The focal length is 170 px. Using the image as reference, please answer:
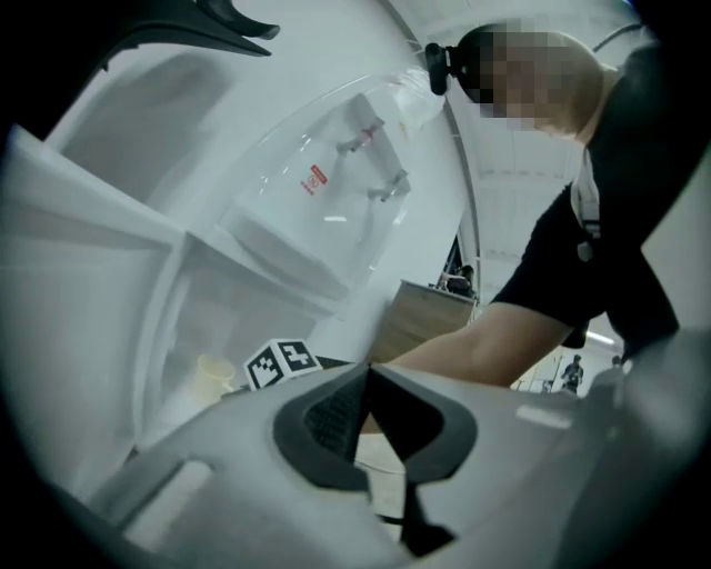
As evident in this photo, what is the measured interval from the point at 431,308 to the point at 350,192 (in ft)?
2.54

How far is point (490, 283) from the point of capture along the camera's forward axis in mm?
4012

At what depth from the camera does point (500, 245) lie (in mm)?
2790

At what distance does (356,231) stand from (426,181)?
1.30m

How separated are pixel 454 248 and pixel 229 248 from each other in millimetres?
3352

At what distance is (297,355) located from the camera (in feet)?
0.73

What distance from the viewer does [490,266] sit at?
3.36 meters

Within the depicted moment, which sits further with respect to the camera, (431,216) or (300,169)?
(431,216)

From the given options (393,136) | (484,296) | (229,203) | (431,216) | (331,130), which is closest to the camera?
(229,203)

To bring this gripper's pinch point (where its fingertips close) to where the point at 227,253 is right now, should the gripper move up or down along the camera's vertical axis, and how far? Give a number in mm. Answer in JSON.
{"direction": "up", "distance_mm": 82}

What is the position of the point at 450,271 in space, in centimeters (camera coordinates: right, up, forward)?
(167.6, 19.5, 294.2)

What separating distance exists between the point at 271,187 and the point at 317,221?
0.08 meters

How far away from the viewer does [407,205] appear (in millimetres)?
1103

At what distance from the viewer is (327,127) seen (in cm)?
19.1

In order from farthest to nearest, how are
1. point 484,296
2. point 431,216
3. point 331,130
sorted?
point 484,296 → point 431,216 → point 331,130

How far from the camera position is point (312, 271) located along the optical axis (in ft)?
0.68

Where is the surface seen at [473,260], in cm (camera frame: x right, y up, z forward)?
(255.4, 48.9, 338.9)

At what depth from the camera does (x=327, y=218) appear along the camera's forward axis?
0.25m

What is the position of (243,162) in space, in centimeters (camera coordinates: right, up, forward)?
(-12.4, 12.6, 13.3)

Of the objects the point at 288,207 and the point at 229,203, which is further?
the point at 288,207

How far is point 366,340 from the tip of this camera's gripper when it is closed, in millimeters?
1071

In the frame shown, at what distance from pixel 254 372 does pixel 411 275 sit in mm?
1303

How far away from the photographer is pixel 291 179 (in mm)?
196

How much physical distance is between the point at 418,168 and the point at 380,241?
1.17m

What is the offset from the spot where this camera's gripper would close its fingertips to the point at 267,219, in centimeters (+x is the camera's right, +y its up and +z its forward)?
(-12.6, 13.2, 7.6)

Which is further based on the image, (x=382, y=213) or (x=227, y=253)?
(x=382, y=213)

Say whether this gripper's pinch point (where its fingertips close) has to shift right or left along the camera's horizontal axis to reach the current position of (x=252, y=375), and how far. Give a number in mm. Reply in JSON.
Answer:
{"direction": "left", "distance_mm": 158}
